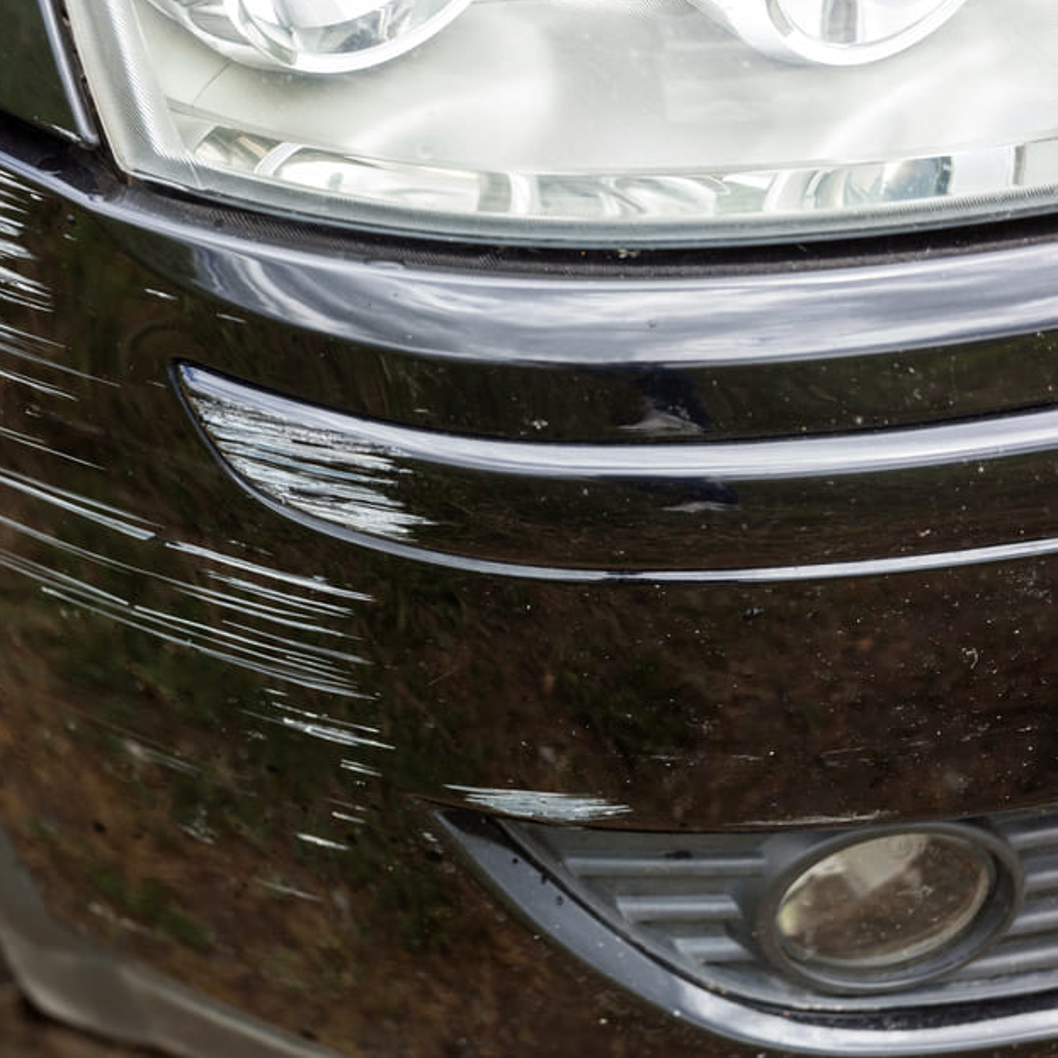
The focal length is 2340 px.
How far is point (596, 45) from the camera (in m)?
0.824
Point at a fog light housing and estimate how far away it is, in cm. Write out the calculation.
Pixel: (888, 909)
Endpoints: (759, 936), (1014, 878)
Span in the image = sqrt((1014 - 759)^2 + (936 - 878)^2) = 262 px
True span: about 10.4 cm
Depth = focal length * true span / span in the image = 2340 * 10.4 / 262 = 92.9 cm
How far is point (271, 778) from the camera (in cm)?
90.4
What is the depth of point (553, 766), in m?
0.870
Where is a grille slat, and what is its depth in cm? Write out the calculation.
Pixel: (665, 866)
Endpoints: (563, 861), (764, 866)
Span in the image = sqrt((764 - 563)^2 + (866 - 861)^2) = 201 px
True span: about 7.8 cm
Depth = focal length * true span / span in the image = 2340 * 7.8 / 201 = 90.8 cm
